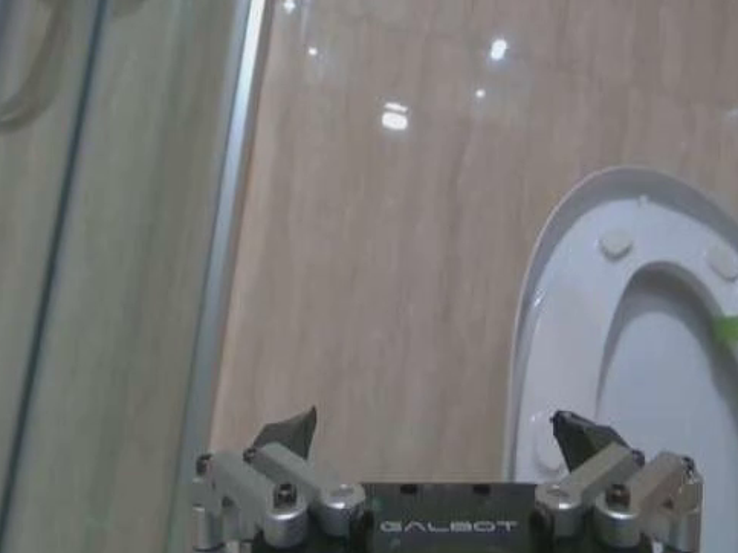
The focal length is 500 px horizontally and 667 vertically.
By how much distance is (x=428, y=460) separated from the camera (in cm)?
75.6

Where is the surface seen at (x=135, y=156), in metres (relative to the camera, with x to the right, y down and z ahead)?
(-0.363, -0.141, 0.812)

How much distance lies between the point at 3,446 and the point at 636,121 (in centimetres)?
90.6

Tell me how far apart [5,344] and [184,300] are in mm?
345

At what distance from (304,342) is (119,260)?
0.269 m

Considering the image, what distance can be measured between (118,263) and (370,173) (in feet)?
1.242

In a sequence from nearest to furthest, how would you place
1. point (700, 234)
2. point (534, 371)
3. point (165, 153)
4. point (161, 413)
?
point (534, 371), point (700, 234), point (161, 413), point (165, 153)

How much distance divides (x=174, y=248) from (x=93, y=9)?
0.350 m

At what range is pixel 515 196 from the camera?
0.814 metres

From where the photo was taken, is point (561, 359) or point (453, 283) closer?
point (561, 359)

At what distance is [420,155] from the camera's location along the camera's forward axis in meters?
0.823

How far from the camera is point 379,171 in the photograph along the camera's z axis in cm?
82.0

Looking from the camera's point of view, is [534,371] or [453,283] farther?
[453,283]

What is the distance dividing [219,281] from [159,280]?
0.080m

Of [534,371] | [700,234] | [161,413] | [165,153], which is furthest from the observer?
[165,153]

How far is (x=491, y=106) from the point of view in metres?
0.832

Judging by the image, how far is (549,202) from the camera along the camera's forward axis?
812 millimetres

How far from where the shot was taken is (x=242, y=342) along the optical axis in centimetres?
77.9

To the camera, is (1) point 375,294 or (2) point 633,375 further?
(1) point 375,294

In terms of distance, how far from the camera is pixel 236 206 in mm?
791

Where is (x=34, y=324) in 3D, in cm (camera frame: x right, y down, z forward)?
(-25.9, 2.8, 41.3)

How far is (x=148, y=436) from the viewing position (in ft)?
2.344

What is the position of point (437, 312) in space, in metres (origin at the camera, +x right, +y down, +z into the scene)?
(0.111, 0.043, 0.790)
